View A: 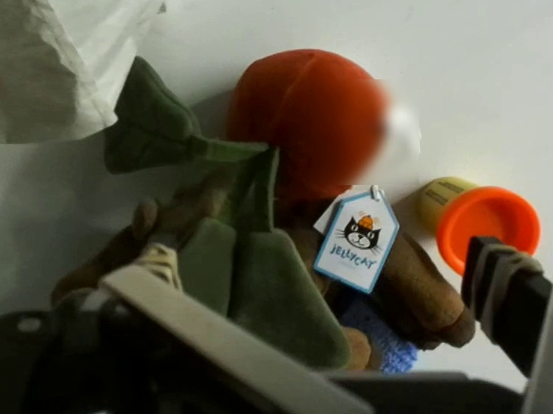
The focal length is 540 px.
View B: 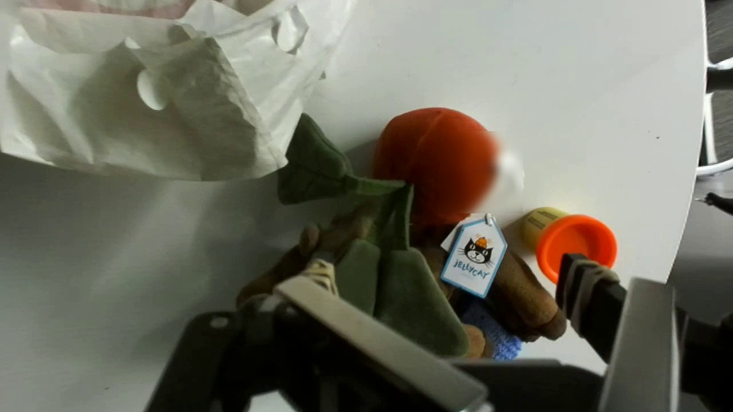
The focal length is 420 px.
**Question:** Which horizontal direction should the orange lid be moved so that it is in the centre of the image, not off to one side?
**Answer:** left

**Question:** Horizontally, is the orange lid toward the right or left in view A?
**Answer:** right

